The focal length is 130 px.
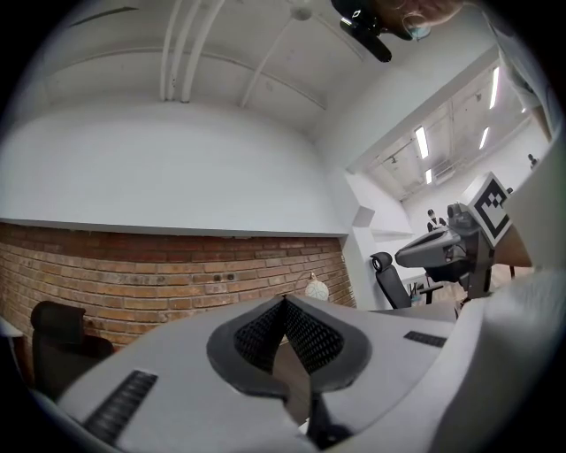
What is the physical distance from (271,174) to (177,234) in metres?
0.79

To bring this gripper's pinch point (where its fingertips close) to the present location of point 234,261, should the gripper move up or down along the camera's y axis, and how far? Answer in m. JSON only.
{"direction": "down", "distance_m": 0.152}

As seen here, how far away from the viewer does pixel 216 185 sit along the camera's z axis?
2.396 ft

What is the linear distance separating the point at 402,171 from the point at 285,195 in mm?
4073

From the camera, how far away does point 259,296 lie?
72.5 centimetres

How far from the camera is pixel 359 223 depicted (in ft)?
4.23

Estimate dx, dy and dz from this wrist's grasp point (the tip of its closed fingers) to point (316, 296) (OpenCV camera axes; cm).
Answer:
(16.2, 32.6, 55.1)

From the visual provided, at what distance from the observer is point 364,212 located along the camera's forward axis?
4.081 feet

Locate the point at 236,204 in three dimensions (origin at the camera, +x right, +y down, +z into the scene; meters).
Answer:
(-0.283, -0.130, 0.751)

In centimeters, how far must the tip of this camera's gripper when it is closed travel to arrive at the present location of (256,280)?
73.0

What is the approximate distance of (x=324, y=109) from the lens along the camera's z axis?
5.071 ft

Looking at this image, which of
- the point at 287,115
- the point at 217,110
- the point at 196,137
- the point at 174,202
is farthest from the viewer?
the point at 287,115

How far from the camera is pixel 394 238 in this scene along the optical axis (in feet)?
8.55

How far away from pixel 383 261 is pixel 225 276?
4.012 ft

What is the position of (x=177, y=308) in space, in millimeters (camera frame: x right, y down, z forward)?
(-525, 400, 484)

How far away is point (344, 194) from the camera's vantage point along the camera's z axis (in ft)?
4.28

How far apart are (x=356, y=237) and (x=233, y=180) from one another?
1.18 meters

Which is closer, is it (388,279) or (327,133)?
(388,279)

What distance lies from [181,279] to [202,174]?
1.992 ft

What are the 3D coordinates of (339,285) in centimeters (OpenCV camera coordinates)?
(48.9, 52.7, 109.1)

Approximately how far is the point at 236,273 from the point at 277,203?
536 mm

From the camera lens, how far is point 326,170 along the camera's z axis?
4.964 feet

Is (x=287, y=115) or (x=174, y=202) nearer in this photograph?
(x=174, y=202)

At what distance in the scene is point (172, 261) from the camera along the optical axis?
56.4 cm

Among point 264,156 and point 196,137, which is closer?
point 196,137

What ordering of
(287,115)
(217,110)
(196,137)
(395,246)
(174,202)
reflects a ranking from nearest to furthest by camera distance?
(174,202) → (196,137) → (217,110) → (287,115) → (395,246)

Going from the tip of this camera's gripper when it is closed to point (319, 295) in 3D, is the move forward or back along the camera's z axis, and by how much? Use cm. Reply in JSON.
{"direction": "forward", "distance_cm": 55.3}
